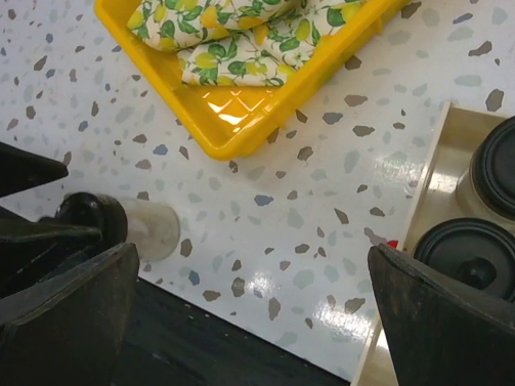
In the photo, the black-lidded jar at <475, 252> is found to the right of the gripper.
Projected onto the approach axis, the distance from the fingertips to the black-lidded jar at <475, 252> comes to 4.0 cm.
